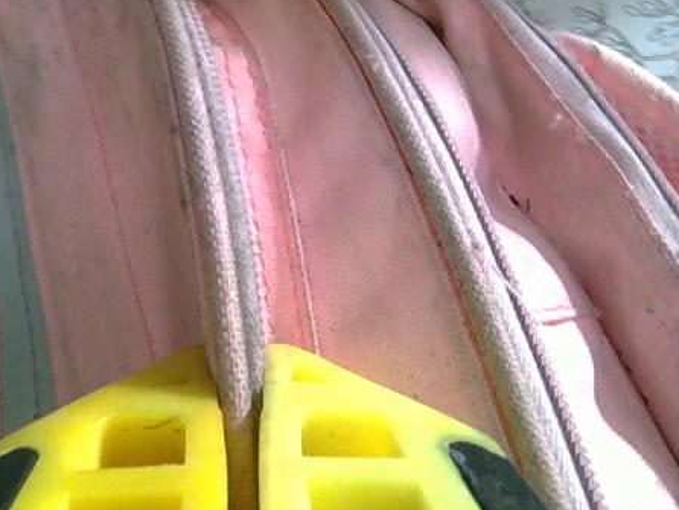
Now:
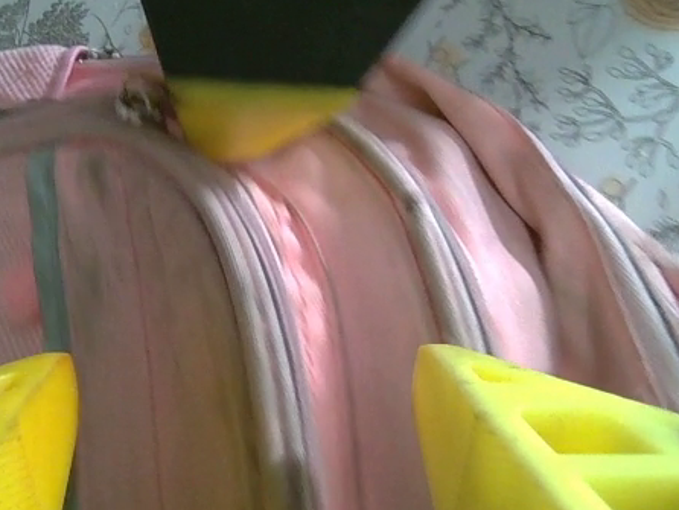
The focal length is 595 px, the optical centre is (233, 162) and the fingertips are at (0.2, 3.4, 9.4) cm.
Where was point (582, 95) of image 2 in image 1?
[597, 34]
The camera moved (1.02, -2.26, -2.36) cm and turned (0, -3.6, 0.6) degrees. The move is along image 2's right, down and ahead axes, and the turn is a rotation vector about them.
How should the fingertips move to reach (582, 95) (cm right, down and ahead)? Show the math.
In image 1: (597, 34)
Lens distortion: small
With the camera's turn undone = (597, 34) rotated by (0, 3.6, -0.6) degrees = (649, 24)
Disparity in y = 24 - 95 = -71 px
Pixels from centre = 24 - 162 = -138 px
Depth = (focal length × move down - pixels from centre × move ahead) / disparity = (595 × (-2.26) - (-138) × (-2.36)) / (-71) = (-1344.7 - 325.68) / (-71) = -1670.38 / (-71) = 23.5 cm
Right of the camera = (x - centre x) × depth / focal length = (582 - 233) × 23.5 / 595 = 13.8 cm
Down from the camera = (y - centre y) × depth / focal length = (95 - 162) × 23.5 / 595 = -2.6 cm
From the fingertips = (right, down, depth) - fingertips = (13.8, -2.6, 23.5) - (0.2, 3.4, 9.4) = (13.6, -6.0, 14.1) cm
Between the fingers? no
